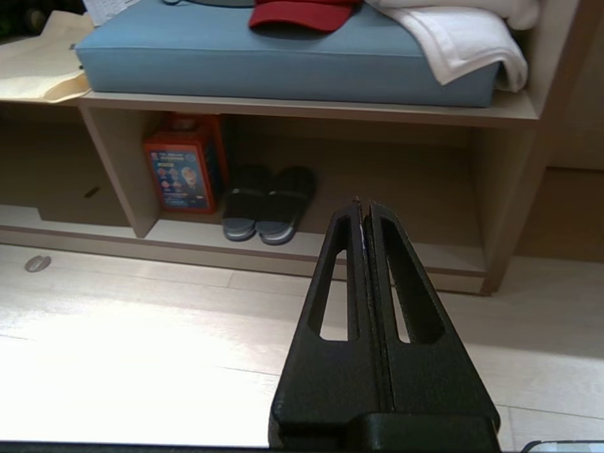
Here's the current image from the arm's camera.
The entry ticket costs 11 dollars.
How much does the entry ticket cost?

11 dollars

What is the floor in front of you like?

It is a pale floor with thin seams, like light wood planks.

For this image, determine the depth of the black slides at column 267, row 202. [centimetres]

103.4

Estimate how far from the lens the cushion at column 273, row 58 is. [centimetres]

68.9

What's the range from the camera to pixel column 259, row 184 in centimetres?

108.6

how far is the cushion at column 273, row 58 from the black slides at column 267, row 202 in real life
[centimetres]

40.8

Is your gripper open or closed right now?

It looks closed.

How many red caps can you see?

I can see one red cap.

